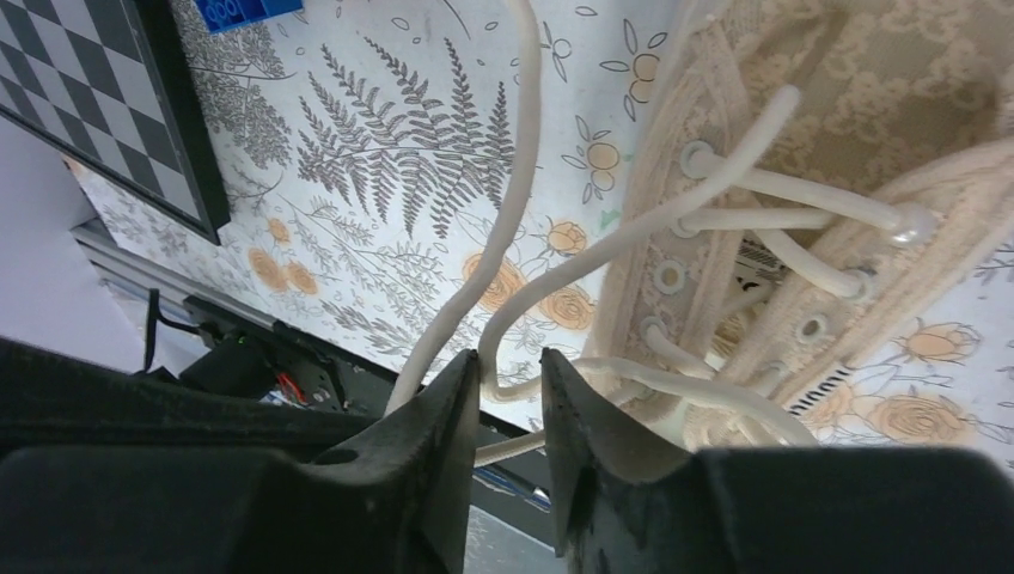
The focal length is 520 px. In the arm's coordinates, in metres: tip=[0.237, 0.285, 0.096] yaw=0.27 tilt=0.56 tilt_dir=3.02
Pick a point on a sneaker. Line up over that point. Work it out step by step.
Sneaker: at (755, 307)
Going straight down, the gripper lands at: (622, 215)
Error right in the image: about 0.057 m
Error up in the image: about 0.021 m (measured parallel to the ground, though from here the point appears below the landing spot)
Image right, in the arm's axes = (cos(yaw), sin(yaw)) = (cos(0.27), sin(0.27)) = (0.964, 0.267)
Image up, in the arm's axes = (-sin(yaw), cos(yaw)) = (-0.267, 0.964)
Move = error right * image right + error up * image up = 0.057 * (0.964, 0.267) + 0.021 * (-0.267, 0.964) = (0.049, 0.035) m
Target = tip + move = (0.237, 0.285) + (0.049, 0.035) = (0.286, 0.320) m
Length of the move = sqrt(0.049^2 + 0.035^2) = 0.060 m
Lined up to begin with (within 0.02 m)? 0.060 >= 0.02, so no
